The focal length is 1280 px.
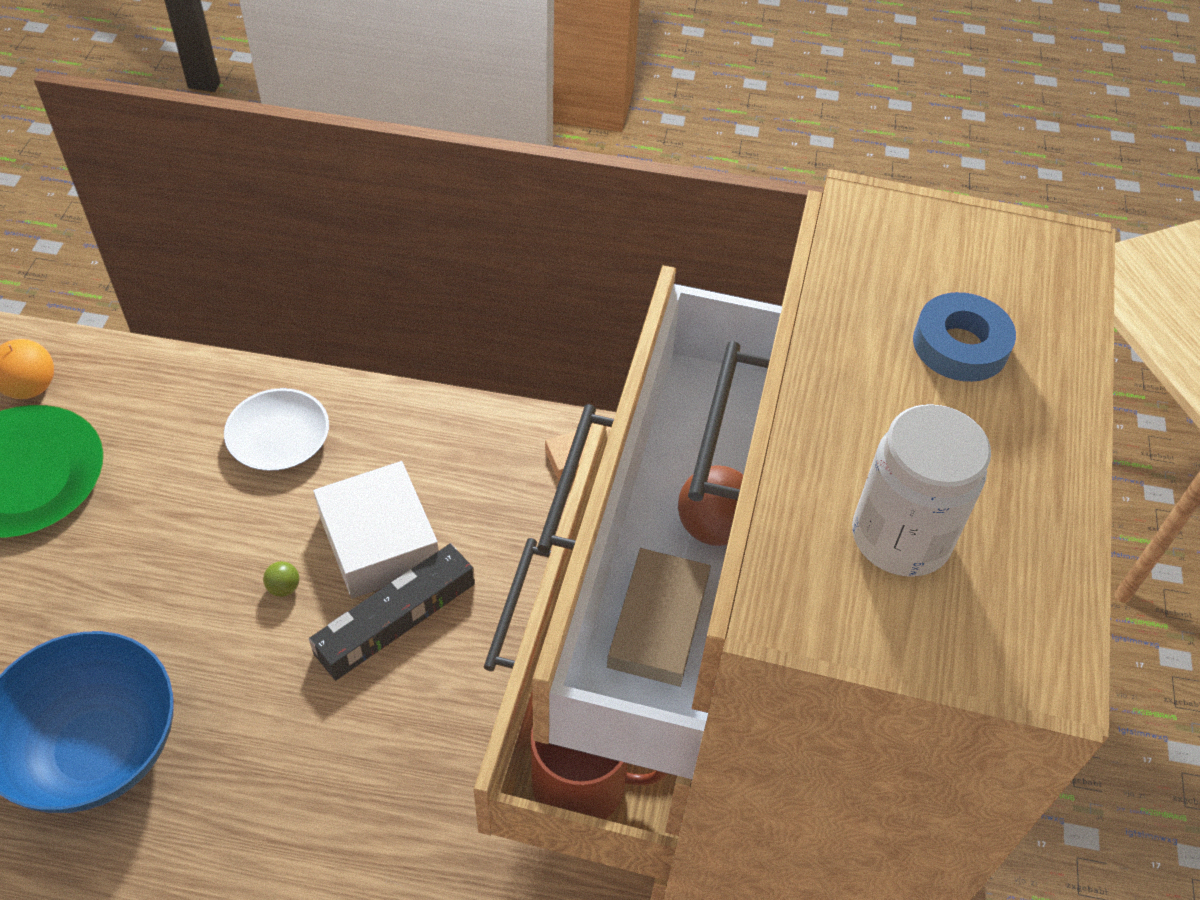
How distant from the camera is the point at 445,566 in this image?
1437mm

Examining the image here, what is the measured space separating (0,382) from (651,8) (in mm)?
2161

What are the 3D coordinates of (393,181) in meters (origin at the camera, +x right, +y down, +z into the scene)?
(-0.281, -0.366, 1.746)

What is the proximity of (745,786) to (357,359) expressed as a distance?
51.96 inches

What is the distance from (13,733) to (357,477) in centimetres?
44.5

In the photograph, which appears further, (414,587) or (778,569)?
(414,587)

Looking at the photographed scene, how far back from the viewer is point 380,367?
6.808 ft

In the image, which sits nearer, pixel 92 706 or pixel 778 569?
pixel 778 569

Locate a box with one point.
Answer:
(375, 527)

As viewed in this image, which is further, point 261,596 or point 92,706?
point 261,596

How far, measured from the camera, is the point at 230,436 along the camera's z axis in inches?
61.34

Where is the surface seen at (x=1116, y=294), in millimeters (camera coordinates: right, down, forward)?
(828, -249, 2056)

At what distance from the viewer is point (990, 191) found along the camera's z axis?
2880mm

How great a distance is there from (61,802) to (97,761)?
0.189ft

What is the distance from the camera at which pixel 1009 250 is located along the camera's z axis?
98.0 cm

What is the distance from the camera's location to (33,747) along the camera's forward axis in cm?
132.0

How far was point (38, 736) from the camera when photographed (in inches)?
52.31

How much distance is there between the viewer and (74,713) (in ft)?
4.431
